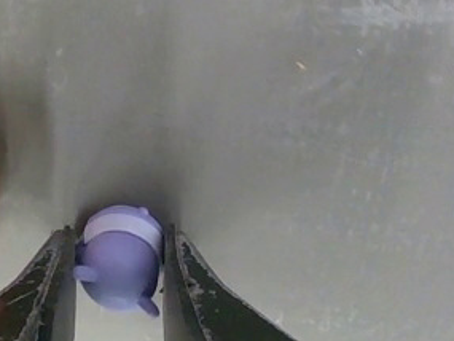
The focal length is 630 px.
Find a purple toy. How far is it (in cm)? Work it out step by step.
Pixel: (123, 239)
Edges: (115, 309), (122, 206)
Size in pixels = √((122 − 115)² + (309 − 206)²) = 103 px
Physical size ≈ 2.4 cm
Distance from the camera = focal length × physical size / size in pixels = 630 × 2.4 / 103 = 14.7 cm
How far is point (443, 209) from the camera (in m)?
0.14
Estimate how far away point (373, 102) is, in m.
0.14
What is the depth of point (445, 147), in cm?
13.9
